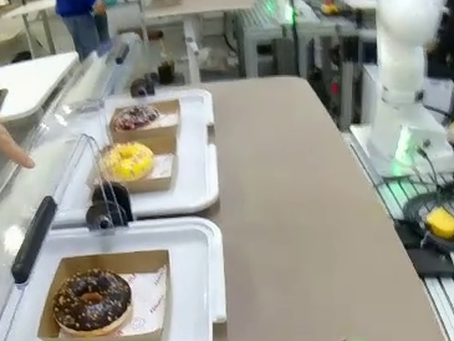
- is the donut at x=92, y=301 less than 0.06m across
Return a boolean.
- False
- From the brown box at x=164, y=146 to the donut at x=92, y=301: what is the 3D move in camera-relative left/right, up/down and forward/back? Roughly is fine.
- Left by 0.08m, then down by 0.23m, then back by 0.30m
